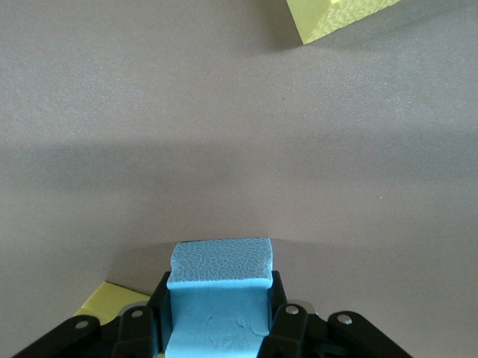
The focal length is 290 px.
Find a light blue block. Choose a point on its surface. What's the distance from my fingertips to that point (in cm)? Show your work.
Where the fingertips would meet: at (221, 285), depth ≈ 16.4 cm
Light blue block: at (219, 281), depth ≈ 13.3 cm
Forward = object depth − fingertip depth = 13.3 − 16.4 = -3.1 cm
Right of the fingertips ≈ 0.1 cm
Down from the fingertips ≈ -1.3 cm
Distance = √(forward² + right² + down²) = √((-3.1)² + 0.1² + (-1.3)²) = 3.4 cm
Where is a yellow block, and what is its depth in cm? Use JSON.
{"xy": [317, 18], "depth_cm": 12.7}
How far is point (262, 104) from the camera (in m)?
0.17
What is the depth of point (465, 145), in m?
0.17
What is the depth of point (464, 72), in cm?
16.6
